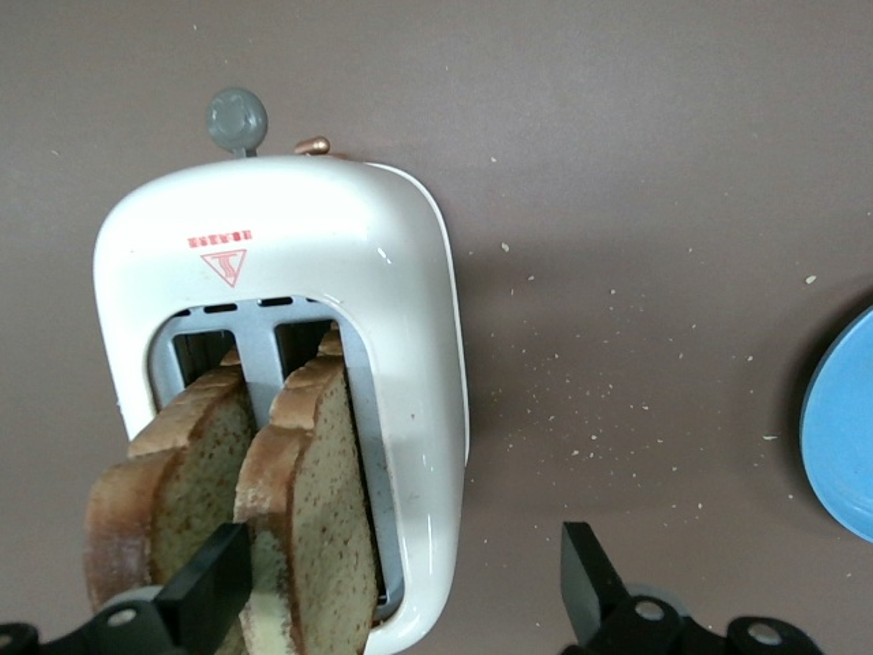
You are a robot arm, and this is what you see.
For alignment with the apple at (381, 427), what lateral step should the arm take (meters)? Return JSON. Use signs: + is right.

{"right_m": null}

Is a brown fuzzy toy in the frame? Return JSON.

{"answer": false}

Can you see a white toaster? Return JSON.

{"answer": true}

